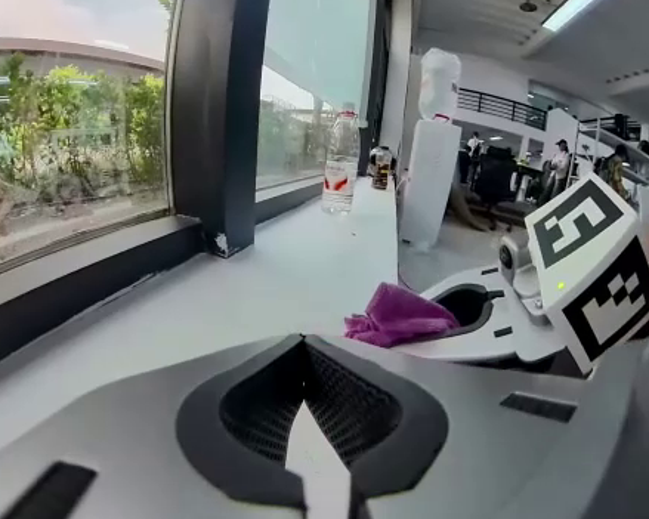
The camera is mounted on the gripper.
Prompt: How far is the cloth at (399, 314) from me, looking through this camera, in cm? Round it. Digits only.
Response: 17

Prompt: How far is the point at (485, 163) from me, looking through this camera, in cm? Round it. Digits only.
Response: 281

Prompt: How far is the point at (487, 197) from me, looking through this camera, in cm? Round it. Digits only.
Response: 294

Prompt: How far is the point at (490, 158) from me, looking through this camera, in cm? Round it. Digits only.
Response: 277

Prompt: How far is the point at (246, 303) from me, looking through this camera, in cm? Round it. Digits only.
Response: 24

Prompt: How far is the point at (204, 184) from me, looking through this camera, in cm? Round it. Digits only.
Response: 27

